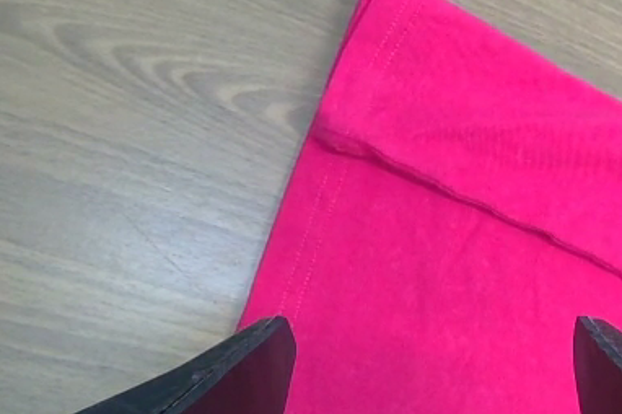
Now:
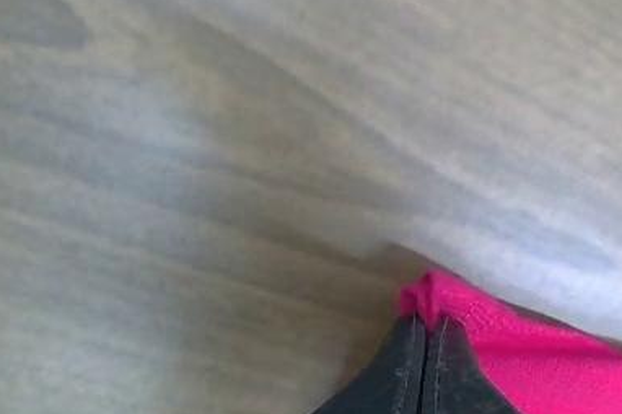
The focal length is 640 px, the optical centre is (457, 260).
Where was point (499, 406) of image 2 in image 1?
on the gripper
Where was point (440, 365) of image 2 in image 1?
on the gripper
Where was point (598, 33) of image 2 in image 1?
out of view
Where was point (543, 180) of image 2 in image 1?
out of view
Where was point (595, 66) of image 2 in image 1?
out of view
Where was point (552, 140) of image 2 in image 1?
out of view
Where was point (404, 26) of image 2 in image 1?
out of view
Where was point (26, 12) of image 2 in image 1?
out of view
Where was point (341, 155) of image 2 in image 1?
out of view
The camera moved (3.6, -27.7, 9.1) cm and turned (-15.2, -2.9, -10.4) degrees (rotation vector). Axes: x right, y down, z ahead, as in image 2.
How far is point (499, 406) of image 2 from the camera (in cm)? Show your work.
Match in image 1: it moves with the camera, so can't triangulate
Estimated depth ≈ 9.1 cm
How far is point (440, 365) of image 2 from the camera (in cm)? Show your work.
Match in image 1: it moves with the camera, so can't triangulate
Estimated depth ≈ 10.9 cm
